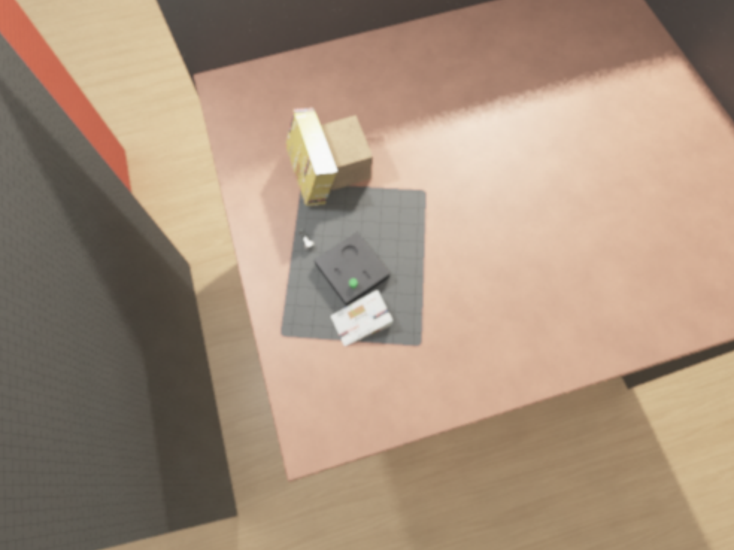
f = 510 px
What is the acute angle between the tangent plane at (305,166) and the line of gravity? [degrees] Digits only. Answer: 19
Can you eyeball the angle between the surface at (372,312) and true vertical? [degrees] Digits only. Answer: 73
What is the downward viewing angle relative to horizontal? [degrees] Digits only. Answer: 68
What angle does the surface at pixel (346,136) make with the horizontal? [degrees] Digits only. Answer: 0
